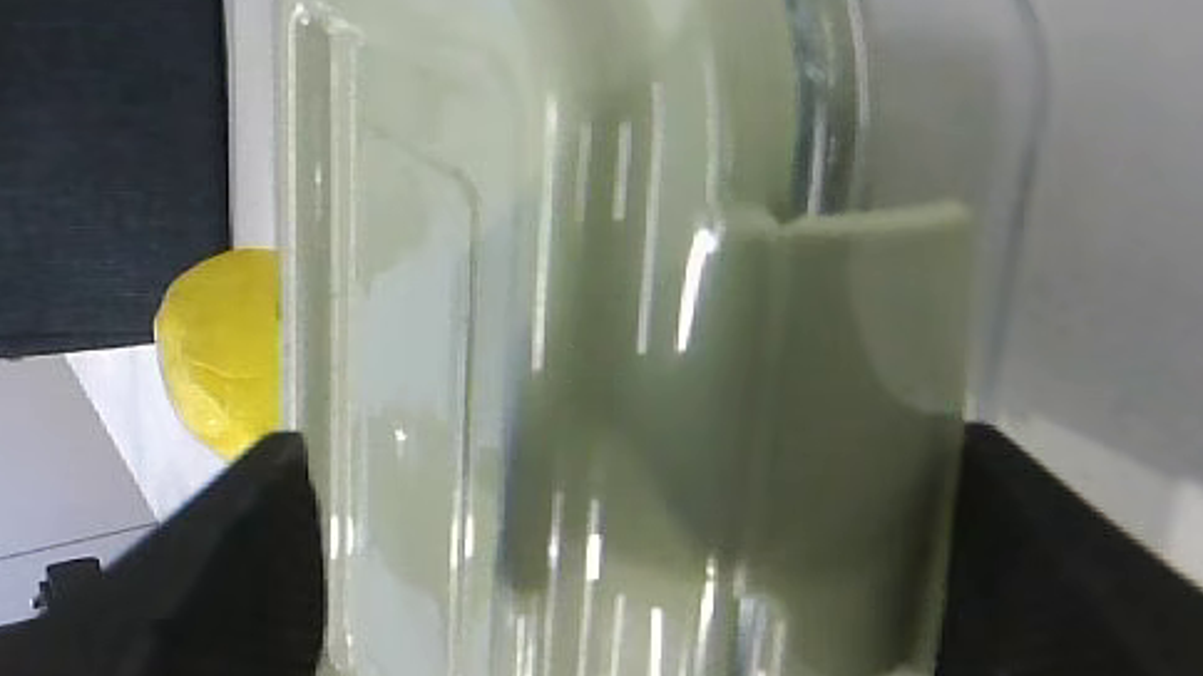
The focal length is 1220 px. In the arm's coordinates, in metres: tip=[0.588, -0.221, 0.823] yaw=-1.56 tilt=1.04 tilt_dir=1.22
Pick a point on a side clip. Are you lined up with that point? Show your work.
Side clip: pixel (826, 426)
Spot straight below the gripper: (620, 512)
Error right in the picture ≈ 0.028 m
Error up in the picture ≈ 0.015 m
Picture right, in the arm's axes = (cos(yaw), sin(yaw)) = (cos(-1.56), sin(-1.56)) = (0.011, -1.000)
Picture up, in the arm's axes = (-sin(yaw), cos(yaw)) = (1.000, 0.011)
Move = error right × picture right + error up × picture up = 0.028 × (0.011, -1.000) + 0.015 × (1.000, 0.011) = (0.015, -0.028) m
Target = tip + move = (0.588, -0.221) + (0.015, -0.028) = (0.603, -0.249) m
Distance to move = √(0.015² + (-0.028)²) = 0.032 m
Lined up (within 0.02 m)? 0.032 ≥ 0.02, so no
